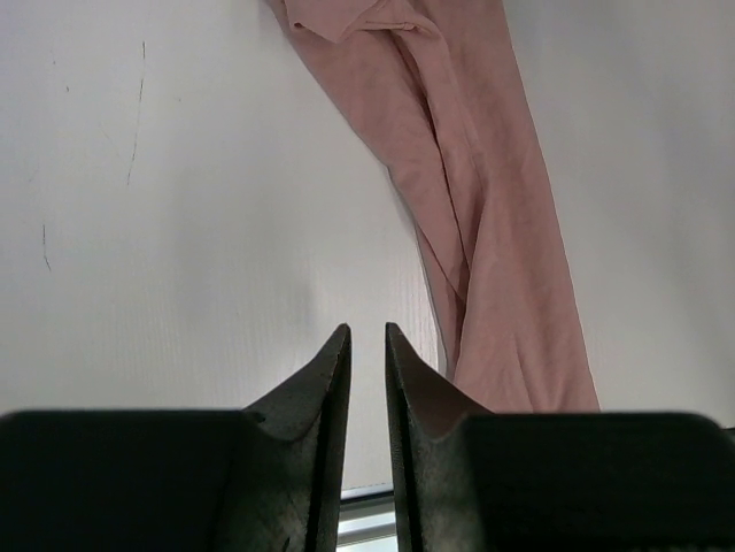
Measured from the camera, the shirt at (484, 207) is 0.344 meters away.
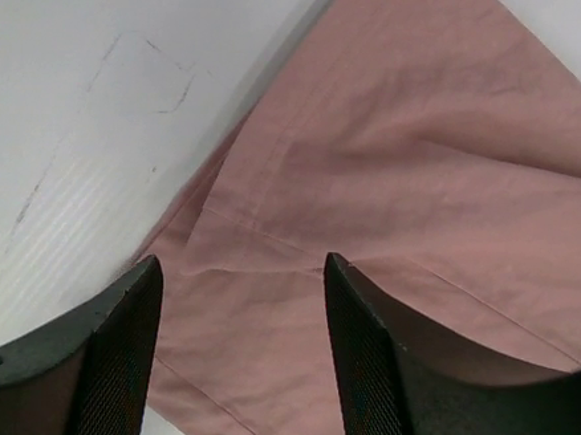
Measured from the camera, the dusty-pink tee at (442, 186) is 0.276 meters away.
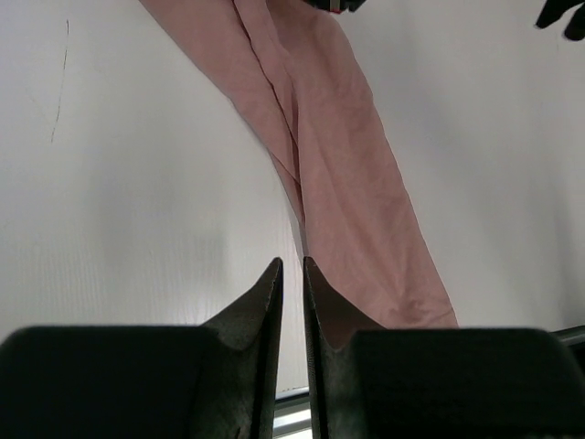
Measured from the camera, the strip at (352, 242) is 0.345 meters away.
